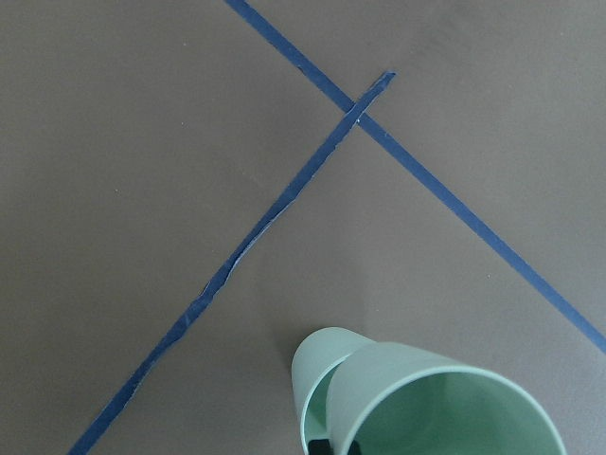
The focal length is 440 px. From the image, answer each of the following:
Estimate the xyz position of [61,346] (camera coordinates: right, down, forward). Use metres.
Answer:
(-0.151, 0.073, 0.274)

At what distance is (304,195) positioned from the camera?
0.296 metres

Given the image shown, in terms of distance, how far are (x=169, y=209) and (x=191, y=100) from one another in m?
0.071

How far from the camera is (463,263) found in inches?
12.56

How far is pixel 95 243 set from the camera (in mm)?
274

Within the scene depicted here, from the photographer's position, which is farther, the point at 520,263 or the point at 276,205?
the point at 520,263

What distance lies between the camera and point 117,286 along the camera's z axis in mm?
278

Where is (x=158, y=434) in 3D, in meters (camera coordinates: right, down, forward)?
(-0.094, 0.134, 0.287)

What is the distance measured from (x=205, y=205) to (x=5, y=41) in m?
0.151

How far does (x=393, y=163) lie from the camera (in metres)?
0.306

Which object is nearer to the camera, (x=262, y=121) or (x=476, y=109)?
(x=262, y=121)

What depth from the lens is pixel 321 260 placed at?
0.301 m

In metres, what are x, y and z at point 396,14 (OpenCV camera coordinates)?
(0.064, -0.146, 0.300)

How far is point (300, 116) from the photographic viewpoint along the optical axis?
0.961 feet

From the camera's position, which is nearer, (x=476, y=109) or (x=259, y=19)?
(x=259, y=19)

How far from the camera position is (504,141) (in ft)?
1.048

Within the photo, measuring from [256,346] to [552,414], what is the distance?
0.238 meters

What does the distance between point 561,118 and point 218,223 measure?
0.262 m

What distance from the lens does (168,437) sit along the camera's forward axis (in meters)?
0.288

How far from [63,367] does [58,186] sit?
11.3cm

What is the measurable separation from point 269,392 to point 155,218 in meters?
0.139
